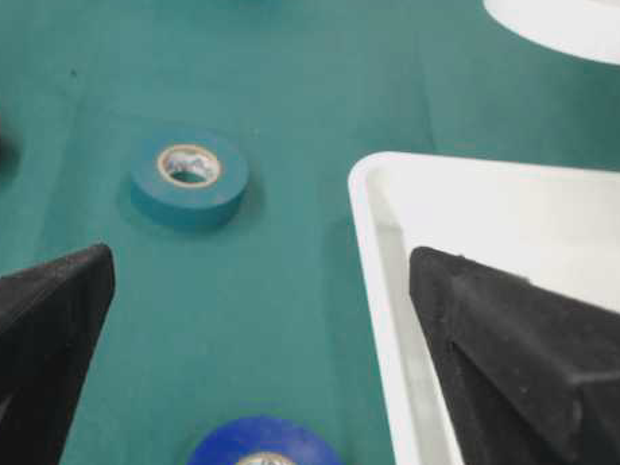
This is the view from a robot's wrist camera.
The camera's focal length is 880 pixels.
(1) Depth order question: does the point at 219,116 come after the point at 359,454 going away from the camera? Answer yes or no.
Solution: Yes
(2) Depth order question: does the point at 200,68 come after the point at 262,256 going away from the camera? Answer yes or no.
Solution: Yes
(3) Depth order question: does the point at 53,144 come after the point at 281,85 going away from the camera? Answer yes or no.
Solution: No
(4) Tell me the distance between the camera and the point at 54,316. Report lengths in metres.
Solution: Around 0.123 meters
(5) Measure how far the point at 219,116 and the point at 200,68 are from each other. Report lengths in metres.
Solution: Around 0.053 meters
